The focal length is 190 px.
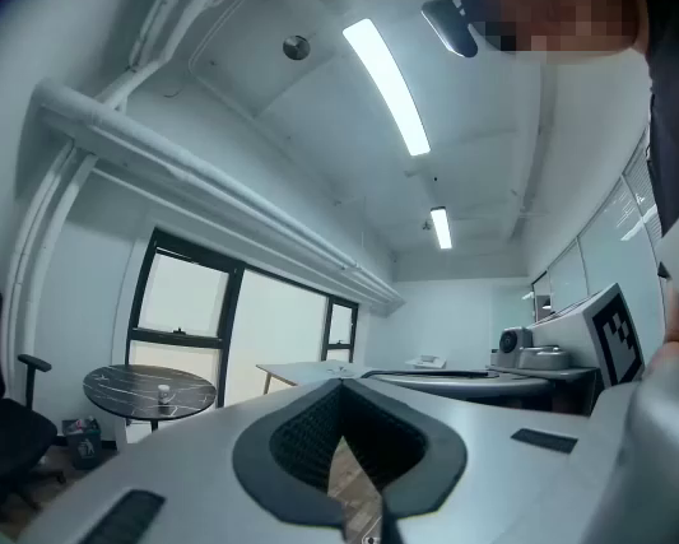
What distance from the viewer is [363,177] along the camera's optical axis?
260.5 centimetres

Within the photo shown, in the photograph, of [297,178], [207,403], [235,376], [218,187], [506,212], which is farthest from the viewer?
[506,212]

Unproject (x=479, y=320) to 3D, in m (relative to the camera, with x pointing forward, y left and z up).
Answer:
(3.334, -2.852, -0.949)

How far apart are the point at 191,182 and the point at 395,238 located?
3.834m

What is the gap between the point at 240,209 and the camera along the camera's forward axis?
4.443 ft

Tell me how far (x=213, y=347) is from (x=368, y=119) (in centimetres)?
282.9

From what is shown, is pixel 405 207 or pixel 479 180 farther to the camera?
pixel 405 207

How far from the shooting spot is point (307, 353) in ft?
9.124

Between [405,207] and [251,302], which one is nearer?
[251,302]

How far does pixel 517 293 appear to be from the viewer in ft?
10.116

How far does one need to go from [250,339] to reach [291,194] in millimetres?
1743

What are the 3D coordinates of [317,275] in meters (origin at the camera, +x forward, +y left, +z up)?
(2.626, 0.297, -0.050)

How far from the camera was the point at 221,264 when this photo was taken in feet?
5.768

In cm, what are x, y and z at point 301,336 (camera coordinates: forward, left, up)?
(270.9, 56.6, -95.8)

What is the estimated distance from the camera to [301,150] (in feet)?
7.298

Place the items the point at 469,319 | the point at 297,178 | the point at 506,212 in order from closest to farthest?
1. the point at 297,178
2. the point at 506,212
3. the point at 469,319

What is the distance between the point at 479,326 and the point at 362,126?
3.986 metres

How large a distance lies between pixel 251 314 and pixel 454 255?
4.289 meters

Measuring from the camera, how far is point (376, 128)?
186.1cm

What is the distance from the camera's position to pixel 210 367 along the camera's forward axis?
157.8cm

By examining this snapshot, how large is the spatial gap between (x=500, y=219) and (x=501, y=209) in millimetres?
346

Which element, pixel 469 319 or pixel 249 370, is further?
pixel 469 319

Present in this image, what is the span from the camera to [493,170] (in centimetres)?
208.6
